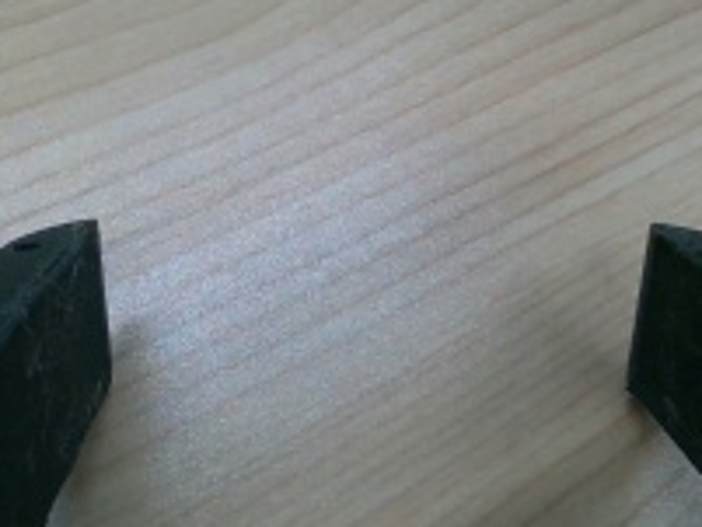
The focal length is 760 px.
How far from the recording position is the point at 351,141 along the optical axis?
0.125 m

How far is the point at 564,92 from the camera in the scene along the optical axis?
0.133m

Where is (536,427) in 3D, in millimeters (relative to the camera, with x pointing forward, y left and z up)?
(108, -25, -23)

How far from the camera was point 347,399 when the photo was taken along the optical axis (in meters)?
0.107

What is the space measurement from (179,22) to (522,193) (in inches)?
2.63

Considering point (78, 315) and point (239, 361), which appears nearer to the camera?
point (78, 315)

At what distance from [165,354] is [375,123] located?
0.051 m

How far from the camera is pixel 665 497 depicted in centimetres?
10.6

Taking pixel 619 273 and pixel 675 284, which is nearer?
pixel 675 284

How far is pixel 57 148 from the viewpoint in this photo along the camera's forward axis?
120 millimetres

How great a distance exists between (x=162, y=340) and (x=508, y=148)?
6.4cm

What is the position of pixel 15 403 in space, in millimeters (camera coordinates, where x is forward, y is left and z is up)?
(67, 30, -13)

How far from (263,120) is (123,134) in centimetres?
2.3

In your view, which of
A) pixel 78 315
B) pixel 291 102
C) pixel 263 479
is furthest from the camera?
pixel 291 102

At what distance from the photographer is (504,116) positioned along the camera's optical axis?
0.425ft

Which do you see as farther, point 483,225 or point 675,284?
point 483,225

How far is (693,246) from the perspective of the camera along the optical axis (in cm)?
8.7

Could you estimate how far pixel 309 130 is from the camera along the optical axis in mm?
125

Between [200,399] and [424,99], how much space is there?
63 millimetres

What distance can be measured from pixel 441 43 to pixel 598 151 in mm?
33

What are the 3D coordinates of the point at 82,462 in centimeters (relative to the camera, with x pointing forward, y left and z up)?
(10.0, 3.6, -2.7)

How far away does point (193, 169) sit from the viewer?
0.395 feet

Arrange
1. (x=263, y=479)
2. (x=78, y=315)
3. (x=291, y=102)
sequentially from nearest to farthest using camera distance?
(x=78, y=315), (x=263, y=479), (x=291, y=102)
